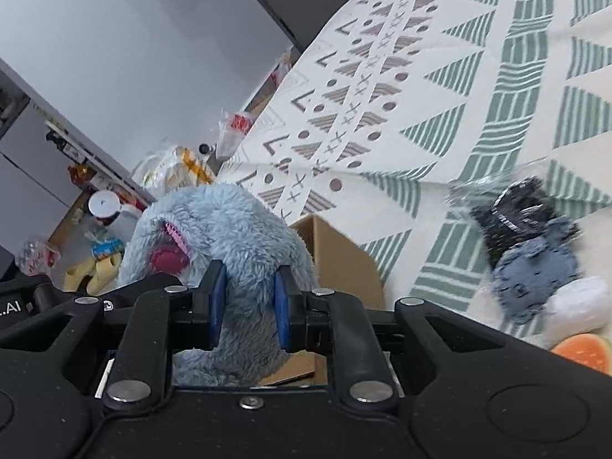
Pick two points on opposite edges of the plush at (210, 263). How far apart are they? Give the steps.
True size ≈ 7.9 cm
Edges: (170, 193), (273, 372)
Apparent size = √((273 - 170)² + (372 - 193)²) = 207 px
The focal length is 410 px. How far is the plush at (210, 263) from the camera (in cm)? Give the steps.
Depth = focal length × true size / apparent size = 410 × 7.9 / 207 = 15.6 cm
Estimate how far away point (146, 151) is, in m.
1.44
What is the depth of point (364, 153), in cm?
44.1
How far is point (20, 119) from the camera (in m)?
2.17
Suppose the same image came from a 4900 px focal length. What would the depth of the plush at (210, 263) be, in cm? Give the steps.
Depth = focal length × true size / apparent size = 4900 × 7.9 / 207 = 187.0 cm
